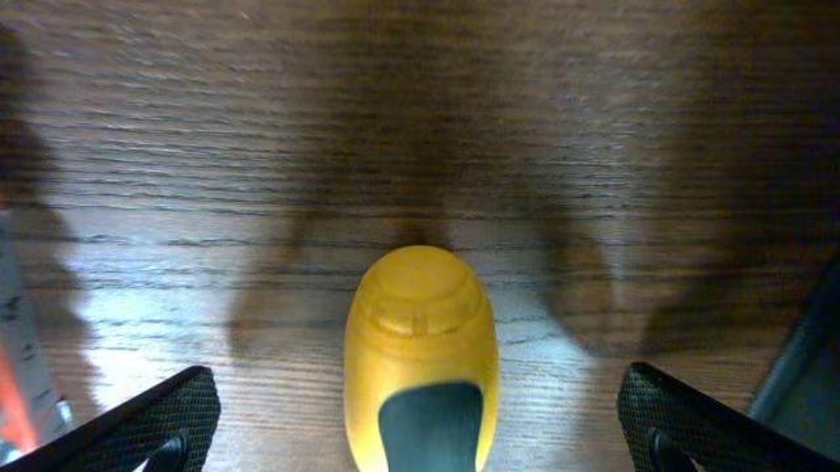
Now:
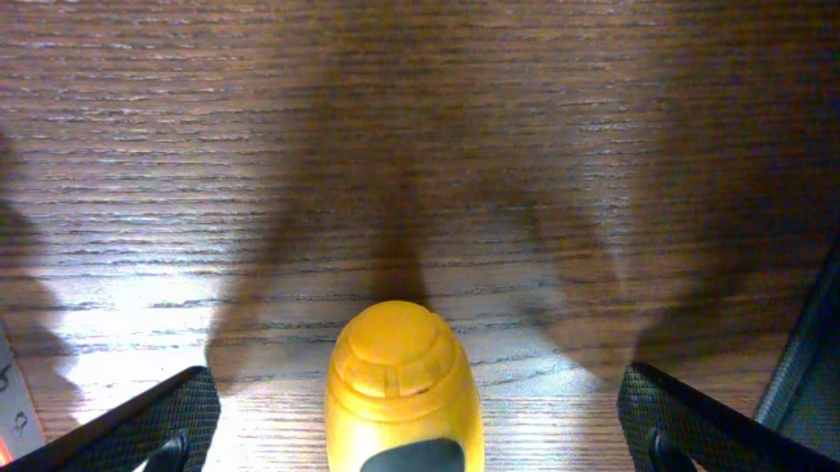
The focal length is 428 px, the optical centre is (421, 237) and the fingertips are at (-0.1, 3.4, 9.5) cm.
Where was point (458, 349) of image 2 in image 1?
[484, 295]
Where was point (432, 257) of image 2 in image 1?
[457, 209]
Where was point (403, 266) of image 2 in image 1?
[427, 216]
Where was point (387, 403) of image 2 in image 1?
[414, 340]
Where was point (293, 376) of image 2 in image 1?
[308, 325]
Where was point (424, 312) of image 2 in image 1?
[451, 257]
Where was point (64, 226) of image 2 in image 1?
[84, 152]
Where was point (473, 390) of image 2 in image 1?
[494, 338]
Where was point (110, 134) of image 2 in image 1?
[137, 57]
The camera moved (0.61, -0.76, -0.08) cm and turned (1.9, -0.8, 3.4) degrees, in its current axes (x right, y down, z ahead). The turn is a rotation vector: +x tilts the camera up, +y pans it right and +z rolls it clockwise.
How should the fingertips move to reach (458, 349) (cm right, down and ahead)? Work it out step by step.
In image 1: (484, 295)
Lens distortion: small
Without the rotation = (484, 295) rotated by (-1.9, 0.8, -3.4) degrees = (494, 306)
Disparity in y = 306 - 349 = -43 px
Pixels from centre = 306 - 237 = 69 px
Depth = (focal length × move down - pixels from centre × move ahead) / disparity = (428 × (-0.76) - 69 × (-0.08)) / (-43) = (-325.28 - (-5.52)) / (-43) = -319.76 / (-43) = 7.4 cm
Right of the camera = (x - centre x) × depth / focal length = (458 - 421) × 7.4 / 428 = 0.6 cm
Down from the camera = (y - centre y) × depth / focal length = (349 - 237) × 7.4 / 428 = 1.9 cm
From the fingertips = (right, down, depth) - fingertips = (0.6, 1.9, 7.4) - (-0.1, 3.4, 9.5) = (0.7, -1.5, -2.1) cm
If I closed now, would that point be between the fingertips? no
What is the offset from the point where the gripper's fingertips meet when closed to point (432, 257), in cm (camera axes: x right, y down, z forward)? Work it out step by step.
In image 1: (457, 209)
Lens distortion: small
Without the rotation = (457, 209) rotated by (-1.9, 0.8, -3.4) degrees = (462, 221)
Disparity in y = 221 - 257 = -36 px
Pixels from centre = 221 - 237 = -16 px
Depth = (focal length × move down - pixels from centre × move ahead) / disparity = (428 × (-0.76) - (-16) × (-0.08)) / (-36) = (-325.28 - 1.28) / (-36) = -326.56 / (-36) = 9.1 cm
Right of the camera = (x - centre x) × depth / focal length = (432 - 421) × 9.1 / 428 = 0.2 cm
Down from the camera = (y - centre y) × depth / focal length = (257 - 237) × 9.1 / 428 = 0.4 cm
From the fingertips = (right, down, depth) - fingertips = (0.2, 0.4, 9.1) - (-0.1, 3.4, 9.5) = (0.3, -3.0, -0.4) cm
If I closed now, would that point be between the fingertips? no
